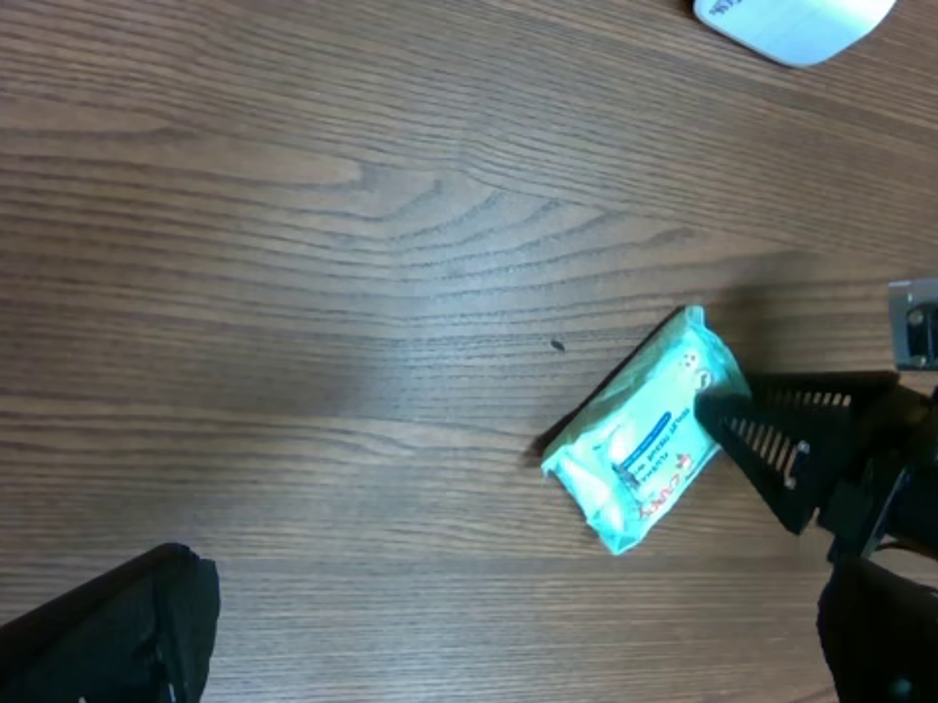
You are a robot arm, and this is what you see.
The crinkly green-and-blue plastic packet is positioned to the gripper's right.
